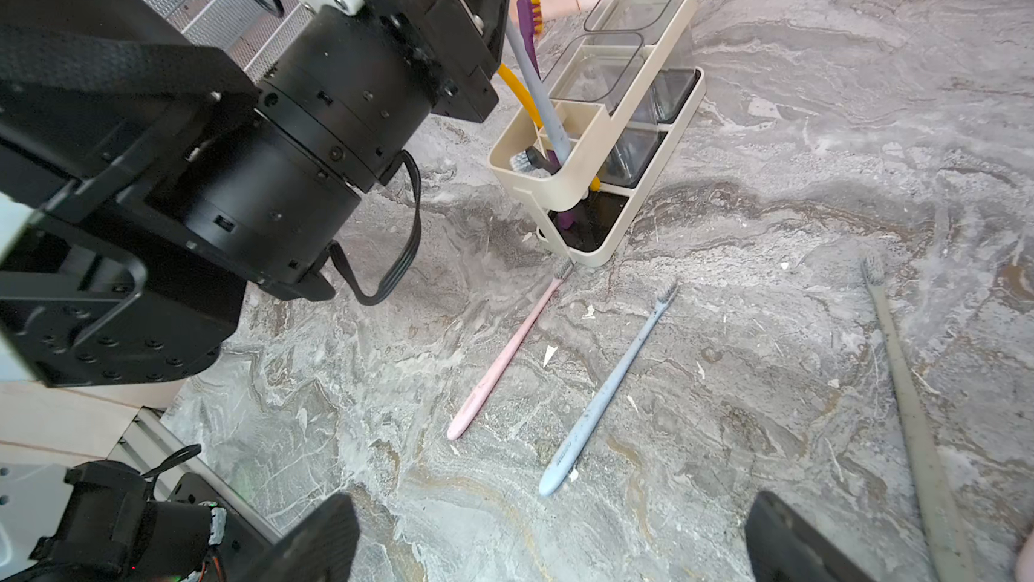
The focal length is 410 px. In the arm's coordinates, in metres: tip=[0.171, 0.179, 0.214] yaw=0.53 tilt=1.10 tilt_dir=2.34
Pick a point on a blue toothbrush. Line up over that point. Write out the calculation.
Blue toothbrush: pixel (609, 387)
Where the gripper would land: (696, 552)
Offset right in the picture ≈ -0.046 m
Offset up in the picture ≈ 0.103 m
Picture right, in the arm's axes = (cos(yaw), sin(yaw)) = (cos(0.53), sin(0.53)) = (0.863, 0.506)
Picture up, in the arm's axes = (-sin(yaw), cos(yaw)) = (-0.506, 0.863)
Move = offset right * picture right + offset up * picture up = -0.046 * (0.863, 0.506) + 0.103 * (-0.506, 0.863) = (-0.092, 0.066) m
New position = tip + move = (0.171, 0.179) + (-0.092, 0.066) = (0.079, 0.245) m
Length of the move = sqrt((-0.092)^2 + 0.066^2) = 0.113 m
Already lined up (within 0.02 m)? 0.113 >= 0.02, so no
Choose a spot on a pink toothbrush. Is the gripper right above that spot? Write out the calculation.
Pink toothbrush: pixel (508, 349)
Where the gripper would land: (696, 552)
Offset right in the picture ≈ -0.141 m
Offset up in the picture ≈ 0.152 m
Picture right, in the arm's axes = (cos(yaw), sin(yaw)) = (cos(0.53), sin(0.53)) = (0.863, 0.506)
Picture up, in the arm's axes = (-sin(yaw), cos(yaw)) = (-0.506, 0.863)
Move = offset right * picture right + offset up * picture up = -0.141 * (0.863, 0.506) + 0.152 * (-0.506, 0.863) = (-0.199, 0.060) m
New position = tip + move = (0.171, 0.179) + (-0.199, 0.060) = (-0.028, 0.239) m
Length of the move = sqrt((-0.199)^2 + 0.060^2) = 0.208 m
Lined up (within 0.02 m)? 0.208 >= 0.02, so no
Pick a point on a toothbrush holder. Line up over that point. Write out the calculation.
Toothbrush holder: pixel (543, 186)
Where the gripper would land: (696, 552)
Offset right in the picture ≈ -0.055 m
Offset up in the picture ≈ 0.217 m
Picture right, in the arm's axes = (cos(yaw), sin(yaw)) = (cos(0.53), sin(0.53)) = (0.863, 0.506)
Picture up, in the arm's axes = (-sin(yaw), cos(yaw)) = (-0.506, 0.863)
Move = offset right * picture right + offset up * picture up = -0.055 * (0.863, 0.506) + 0.217 * (-0.506, 0.863) = (-0.157, 0.159) m
New position = tip + move = (0.171, 0.179) + (-0.157, 0.159) = (0.014, 0.338) m
Length of the move = sqrt((-0.157)^2 + 0.159^2) = 0.223 m
Already lined up (within 0.02 m)? 0.223 >= 0.02, so no
